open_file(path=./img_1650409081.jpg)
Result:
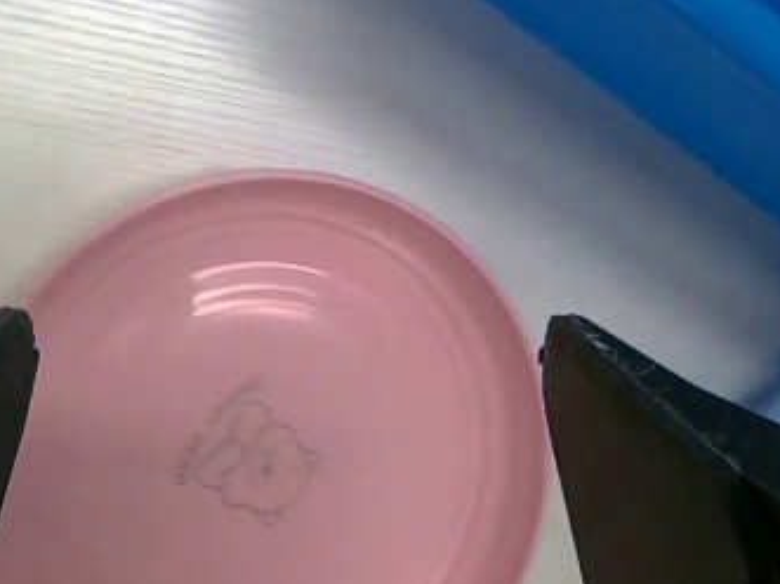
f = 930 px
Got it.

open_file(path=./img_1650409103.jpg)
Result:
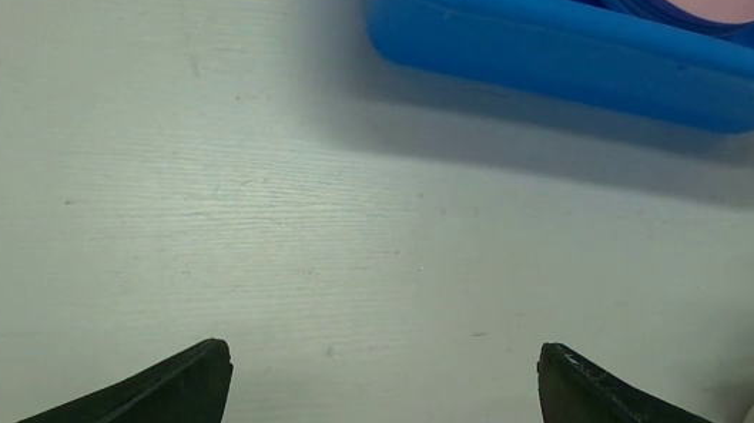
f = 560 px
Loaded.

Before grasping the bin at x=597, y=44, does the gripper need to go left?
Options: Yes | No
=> No
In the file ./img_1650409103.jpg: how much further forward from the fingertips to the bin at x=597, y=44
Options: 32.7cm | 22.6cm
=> 22.6cm
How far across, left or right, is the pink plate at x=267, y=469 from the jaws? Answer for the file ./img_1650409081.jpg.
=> Left: 1.2cm
